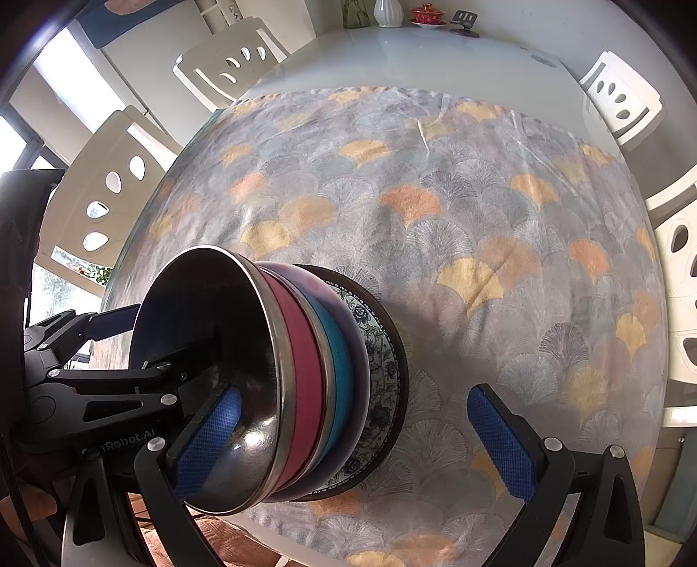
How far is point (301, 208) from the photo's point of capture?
9.49 inches

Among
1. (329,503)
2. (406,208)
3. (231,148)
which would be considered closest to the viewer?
(329,503)

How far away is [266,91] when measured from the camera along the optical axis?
364 millimetres

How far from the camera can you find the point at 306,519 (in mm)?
148

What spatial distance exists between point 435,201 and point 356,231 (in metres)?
0.075

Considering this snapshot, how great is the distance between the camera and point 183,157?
0.325 meters

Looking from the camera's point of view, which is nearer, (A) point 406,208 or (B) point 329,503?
(B) point 329,503

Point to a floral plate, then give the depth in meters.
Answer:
[384,371], 0.153 meters

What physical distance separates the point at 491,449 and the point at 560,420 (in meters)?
0.111

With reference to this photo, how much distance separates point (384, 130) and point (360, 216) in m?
0.126

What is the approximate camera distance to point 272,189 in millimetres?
258

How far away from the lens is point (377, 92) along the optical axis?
28.7 cm

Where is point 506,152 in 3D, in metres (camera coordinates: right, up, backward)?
(0.168, 0.158, -0.214)

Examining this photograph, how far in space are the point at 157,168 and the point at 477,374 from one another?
1.943 ft

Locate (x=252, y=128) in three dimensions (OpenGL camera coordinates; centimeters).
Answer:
(-13.7, 25.1, -31.3)

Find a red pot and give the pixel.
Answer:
[429,13]

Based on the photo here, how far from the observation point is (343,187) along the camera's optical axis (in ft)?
0.787

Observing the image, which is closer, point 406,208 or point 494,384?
point 494,384

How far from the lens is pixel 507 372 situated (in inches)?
6.03
